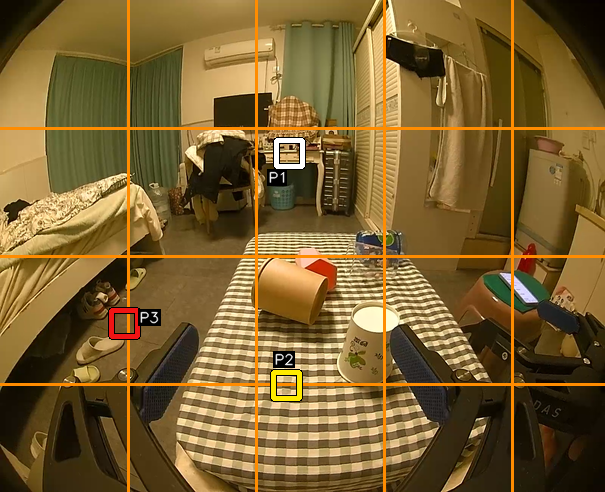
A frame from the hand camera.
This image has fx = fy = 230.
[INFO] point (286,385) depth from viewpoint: 238 millimetres
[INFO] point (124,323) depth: 962 millimetres
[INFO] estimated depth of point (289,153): 2215 millimetres
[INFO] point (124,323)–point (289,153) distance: 2075 millimetres
